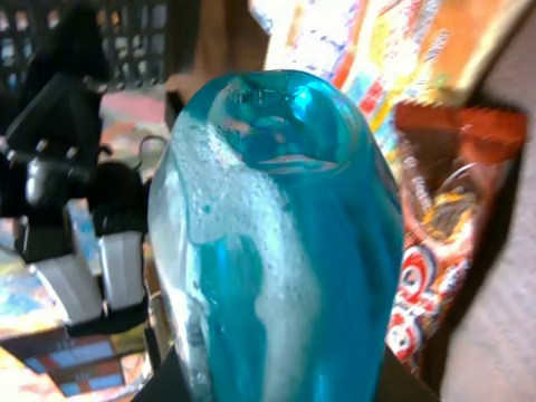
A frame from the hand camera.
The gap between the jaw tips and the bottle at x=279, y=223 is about 4.0 centimetres.
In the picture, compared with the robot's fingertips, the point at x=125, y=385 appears lower.
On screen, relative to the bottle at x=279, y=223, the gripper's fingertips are lower.
